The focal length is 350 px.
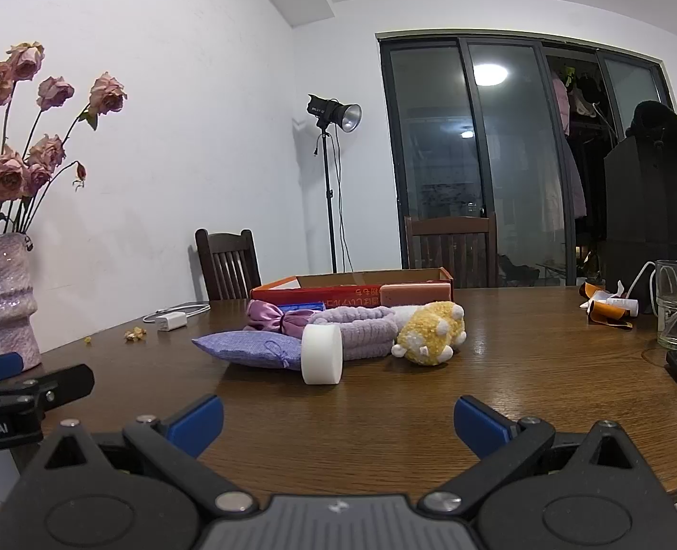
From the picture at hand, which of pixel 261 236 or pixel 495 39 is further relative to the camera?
pixel 495 39

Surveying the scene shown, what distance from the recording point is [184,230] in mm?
1115

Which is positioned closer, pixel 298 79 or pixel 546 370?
pixel 546 370

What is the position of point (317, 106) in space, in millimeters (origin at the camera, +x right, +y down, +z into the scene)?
(-126, -1016, 1961)

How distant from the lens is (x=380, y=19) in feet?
6.696

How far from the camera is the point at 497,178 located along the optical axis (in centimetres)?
211.0

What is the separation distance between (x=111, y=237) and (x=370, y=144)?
175.7cm

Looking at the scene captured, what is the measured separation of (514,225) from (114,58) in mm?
2297

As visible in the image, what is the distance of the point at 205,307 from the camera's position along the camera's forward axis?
0.931 metres

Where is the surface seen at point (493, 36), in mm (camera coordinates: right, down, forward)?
(1070, -1729, 1913)

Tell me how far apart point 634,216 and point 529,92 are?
2038 millimetres

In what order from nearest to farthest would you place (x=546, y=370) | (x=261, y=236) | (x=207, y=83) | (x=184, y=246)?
1. (x=546, y=370)
2. (x=184, y=246)
3. (x=207, y=83)
4. (x=261, y=236)

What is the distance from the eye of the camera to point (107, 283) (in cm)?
77.7

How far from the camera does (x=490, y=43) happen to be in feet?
6.401

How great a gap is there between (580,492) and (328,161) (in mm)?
2299

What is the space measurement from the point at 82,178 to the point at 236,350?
51.3 cm

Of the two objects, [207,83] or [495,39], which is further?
[495,39]

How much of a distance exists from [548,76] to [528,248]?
1.286 metres

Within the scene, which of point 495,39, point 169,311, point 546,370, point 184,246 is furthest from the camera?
point 495,39

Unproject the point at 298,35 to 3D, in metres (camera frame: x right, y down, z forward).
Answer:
(-0.290, -1.780, 2.172)

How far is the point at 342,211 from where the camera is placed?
225.4 cm

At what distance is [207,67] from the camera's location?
1.221m

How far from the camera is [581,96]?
2.310 meters
